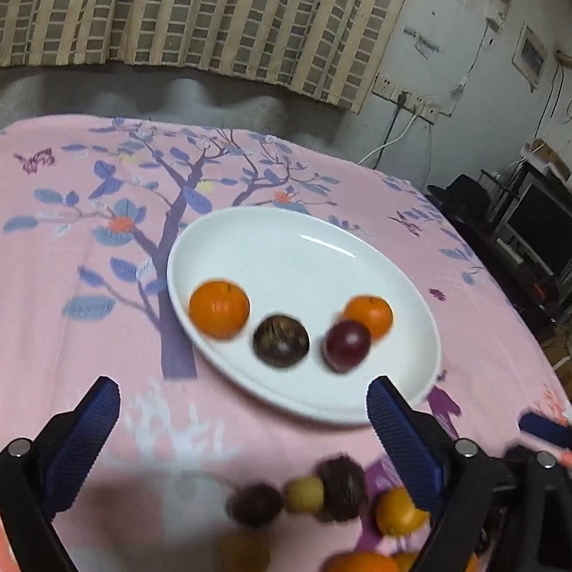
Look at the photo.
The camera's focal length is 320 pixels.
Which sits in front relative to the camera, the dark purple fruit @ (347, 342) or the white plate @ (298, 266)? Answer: That's the dark purple fruit.
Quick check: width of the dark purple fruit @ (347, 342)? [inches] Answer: About 1.6 in, judging by the image.
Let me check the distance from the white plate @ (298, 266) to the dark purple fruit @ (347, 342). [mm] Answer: That's roughly 128 mm.
